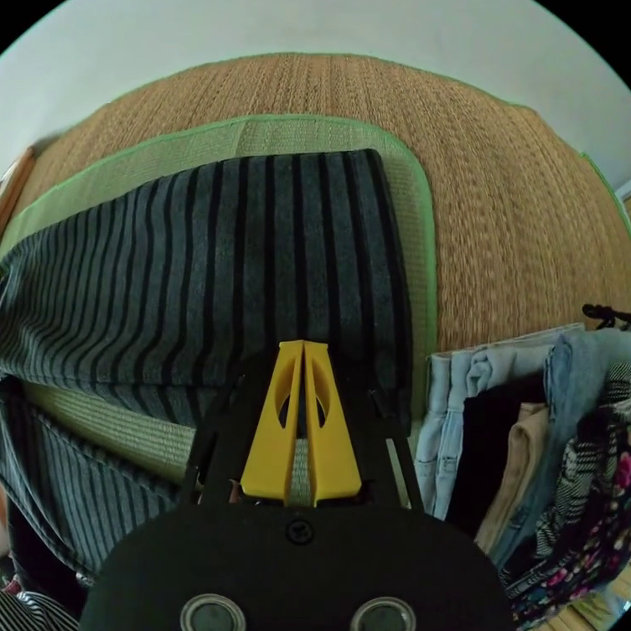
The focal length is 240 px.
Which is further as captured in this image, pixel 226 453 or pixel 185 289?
pixel 185 289

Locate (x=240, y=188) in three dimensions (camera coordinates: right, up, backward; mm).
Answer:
(-63, 113, -188)

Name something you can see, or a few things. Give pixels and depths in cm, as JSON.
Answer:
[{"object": "striped pants", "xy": [231, 277], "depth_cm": 17.3}]

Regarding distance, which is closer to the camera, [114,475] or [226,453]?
[226,453]

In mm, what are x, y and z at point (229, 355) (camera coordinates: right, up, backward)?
(-62, -28, -159)

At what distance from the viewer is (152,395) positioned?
0.474 feet

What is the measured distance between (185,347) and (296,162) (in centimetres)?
18.4

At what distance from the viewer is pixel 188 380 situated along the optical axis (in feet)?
0.480

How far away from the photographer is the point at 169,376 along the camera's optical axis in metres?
0.147

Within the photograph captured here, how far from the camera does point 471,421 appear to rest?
4.86 inches

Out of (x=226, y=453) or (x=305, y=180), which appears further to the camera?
(x=305, y=180)

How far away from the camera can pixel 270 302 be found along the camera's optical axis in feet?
0.555

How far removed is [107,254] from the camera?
191mm

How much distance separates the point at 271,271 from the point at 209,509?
156 mm

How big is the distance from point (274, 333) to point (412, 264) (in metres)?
0.130

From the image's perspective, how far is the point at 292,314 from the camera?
0.167 m

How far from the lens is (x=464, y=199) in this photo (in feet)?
0.689

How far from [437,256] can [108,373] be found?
30.3cm
